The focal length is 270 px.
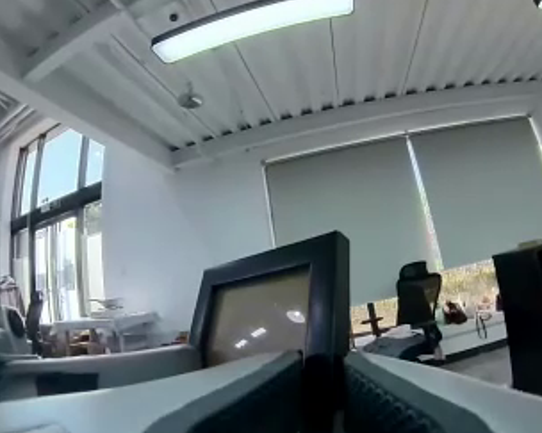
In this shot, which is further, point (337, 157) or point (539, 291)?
point (337, 157)

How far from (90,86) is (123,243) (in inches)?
77.04

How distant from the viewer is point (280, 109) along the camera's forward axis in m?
2.653

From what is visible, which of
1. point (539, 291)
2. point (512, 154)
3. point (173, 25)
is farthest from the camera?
point (512, 154)

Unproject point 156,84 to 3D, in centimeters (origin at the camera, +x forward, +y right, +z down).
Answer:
(207.2, -97.0, -106.8)

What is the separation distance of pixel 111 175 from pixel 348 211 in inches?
125.44

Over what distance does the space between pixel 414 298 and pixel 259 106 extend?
2.343 metres

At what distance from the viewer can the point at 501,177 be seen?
2248mm

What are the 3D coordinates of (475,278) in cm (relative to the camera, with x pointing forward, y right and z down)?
(217.2, 202.4, 63.9)

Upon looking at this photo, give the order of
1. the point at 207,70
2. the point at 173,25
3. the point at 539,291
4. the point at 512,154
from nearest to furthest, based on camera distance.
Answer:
the point at 539,291, the point at 173,25, the point at 207,70, the point at 512,154

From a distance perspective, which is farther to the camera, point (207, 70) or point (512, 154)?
point (512, 154)

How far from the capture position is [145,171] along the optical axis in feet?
11.162

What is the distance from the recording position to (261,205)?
290.0 cm

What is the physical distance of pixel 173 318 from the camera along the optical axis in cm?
289.7

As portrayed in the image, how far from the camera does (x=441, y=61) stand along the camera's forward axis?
194.0cm

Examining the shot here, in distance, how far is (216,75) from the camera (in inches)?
82.46

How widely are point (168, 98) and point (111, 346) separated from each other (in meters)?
2.691

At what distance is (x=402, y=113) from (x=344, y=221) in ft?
4.281

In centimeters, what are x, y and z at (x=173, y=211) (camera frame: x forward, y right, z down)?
(316.5, -114.5, -6.4)

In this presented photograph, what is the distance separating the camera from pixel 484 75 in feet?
6.779

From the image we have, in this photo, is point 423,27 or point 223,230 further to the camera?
point 223,230

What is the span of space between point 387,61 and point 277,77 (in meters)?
0.973

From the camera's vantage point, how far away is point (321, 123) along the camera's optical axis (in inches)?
106.23
